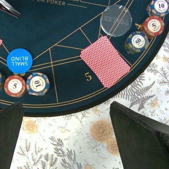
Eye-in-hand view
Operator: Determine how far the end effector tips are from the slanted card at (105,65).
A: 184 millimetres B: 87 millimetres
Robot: A
